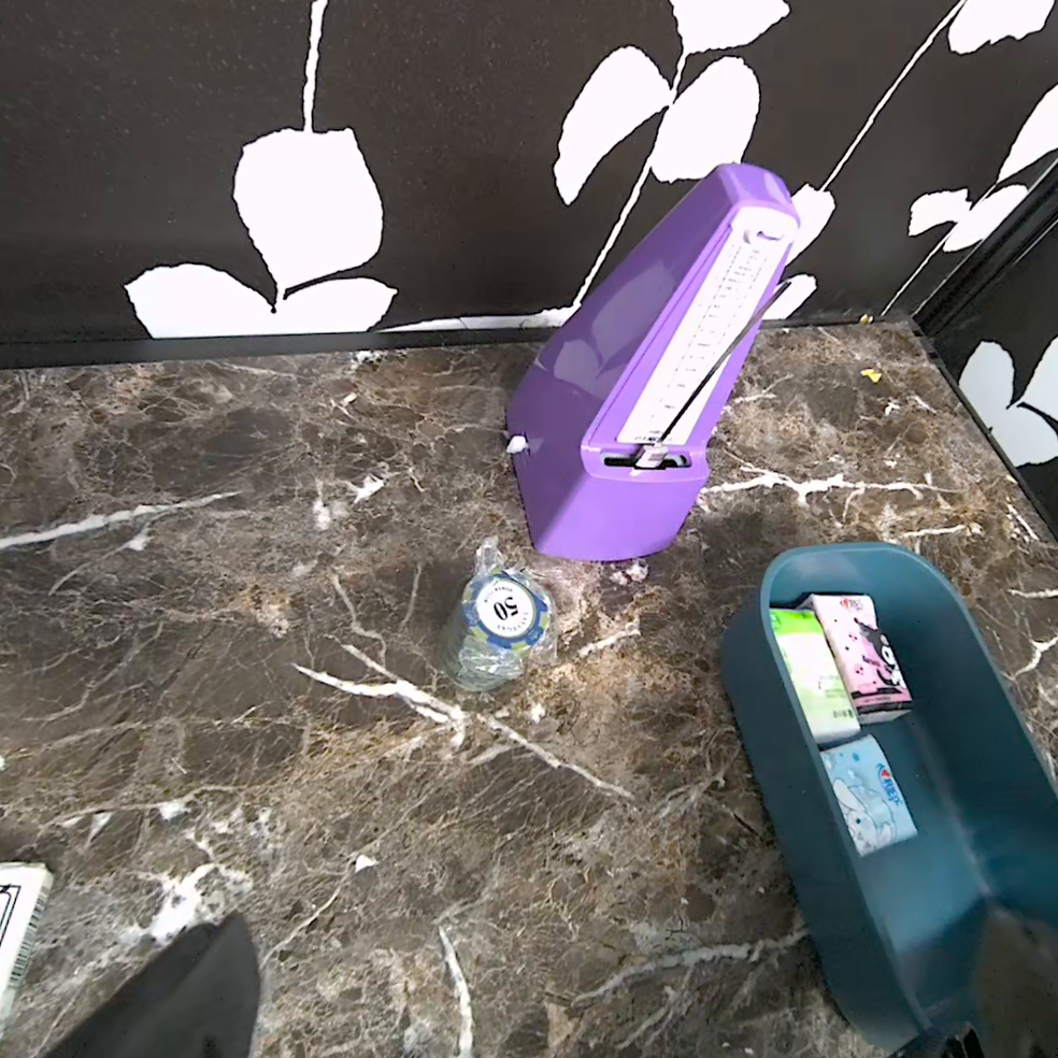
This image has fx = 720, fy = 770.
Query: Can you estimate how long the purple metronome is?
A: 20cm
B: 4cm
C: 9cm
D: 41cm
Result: A
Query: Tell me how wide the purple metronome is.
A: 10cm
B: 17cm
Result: A
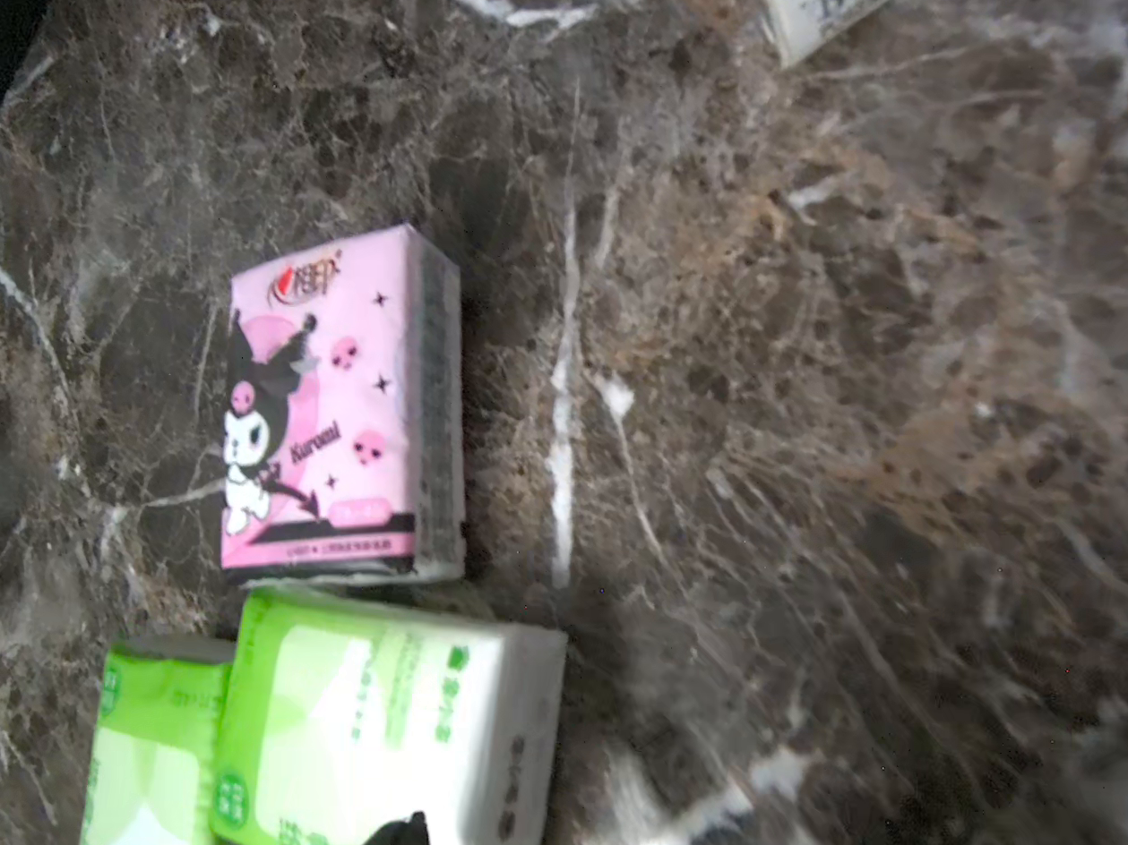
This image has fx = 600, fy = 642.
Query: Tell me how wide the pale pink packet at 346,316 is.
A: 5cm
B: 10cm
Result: A
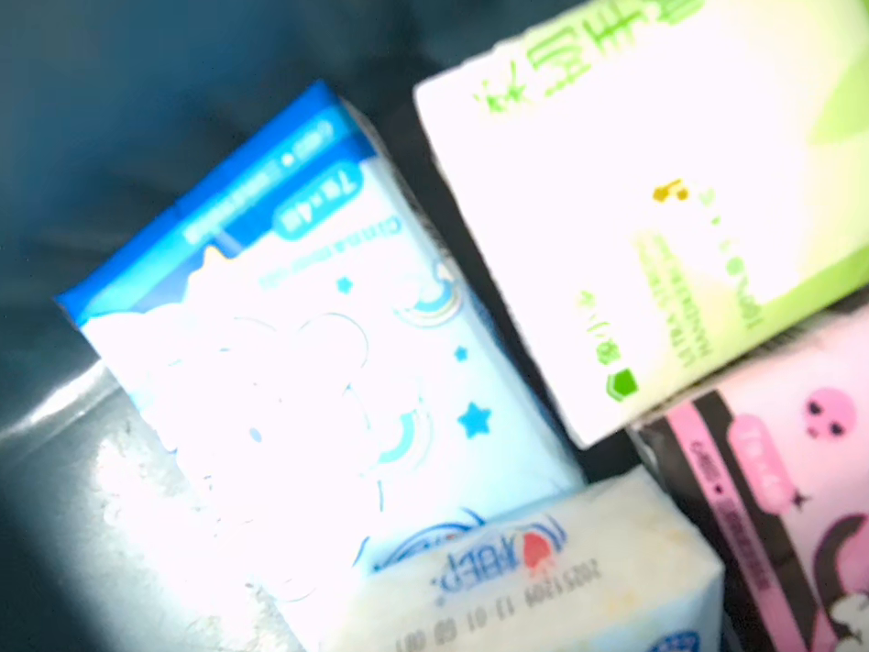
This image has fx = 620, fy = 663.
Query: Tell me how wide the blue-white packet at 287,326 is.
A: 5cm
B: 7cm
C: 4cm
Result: A
